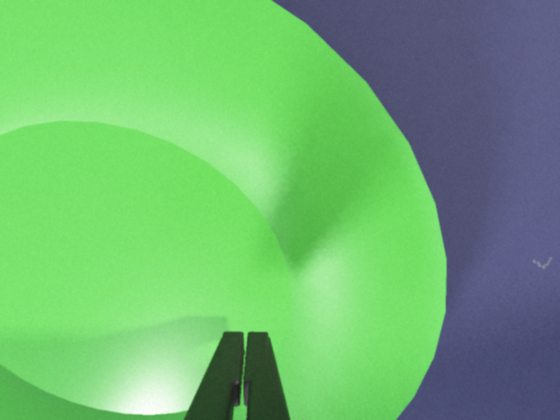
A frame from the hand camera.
<question>Please tell me the depth of the plate at (203, 213) as seen from the camera.
[a] 377 millimeters [b] 115 millimeters [c] 208 millimeters</question>
<answer>[b] 115 millimeters</answer>
<question>How far is the spot at pixel (457, 17) from me, looking through this camera?
[a] 56 millimeters [b] 95 millimeters</question>
<answer>[b] 95 millimeters</answer>
<question>Say the depth of the spot at pixel (320, 14).
[a] 51 millimeters [b] 15 millimeters [c] 96 millimeters [d] 28 millimeters</question>
<answer>[c] 96 millimeters</answer>
<question>Estimate the camera's range to the spot at pixel (21, 269).
[a] 217 millimeters [b] 126 millimeters [c] 73 millimeters [d] 373 millimeters</question>
<answer>[b] 126 millimeters</answer>
<question>Judge whether the spot at pixel (247, 304) lies more than 60 millimeters away from the camera.
[a] No [b] Yes</question>
<answer>[b] Yes</answer>
<question>Tell me how far into the scene the spot at pixel (534, 117) sits, measured from the camera.
[a] 368 millimeters [b] 56 millimeters [c] 104 millimeters [d] 196 millimeters</question>
<answer>[c] 104 millimeters</answer>
